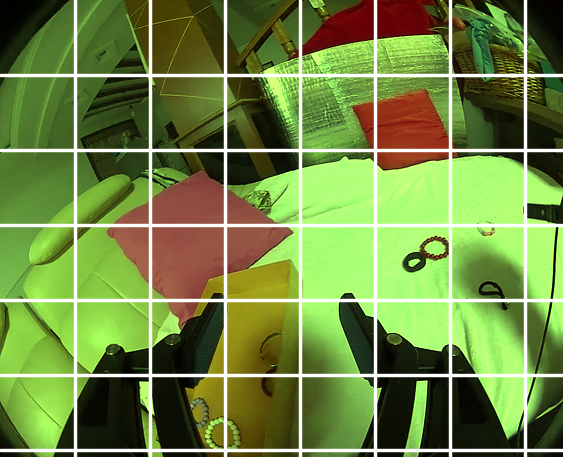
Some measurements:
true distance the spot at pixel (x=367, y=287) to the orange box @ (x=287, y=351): 0.176 meters.
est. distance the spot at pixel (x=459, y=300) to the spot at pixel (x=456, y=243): 0.138 meters.
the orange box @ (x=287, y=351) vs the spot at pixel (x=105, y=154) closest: The orange box @ (x=287, y=351).
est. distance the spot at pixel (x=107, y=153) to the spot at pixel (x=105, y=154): 0.071 meters.
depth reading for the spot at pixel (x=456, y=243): 0.319 meters.
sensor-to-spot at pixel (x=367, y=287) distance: 0.349 meters.
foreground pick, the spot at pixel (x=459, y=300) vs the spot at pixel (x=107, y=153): The spot at pixel (x=459, y=300).
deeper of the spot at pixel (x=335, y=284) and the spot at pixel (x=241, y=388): The spot at pixel (x=335, y=284).
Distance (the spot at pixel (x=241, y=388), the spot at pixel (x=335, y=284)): 0.248 meters.
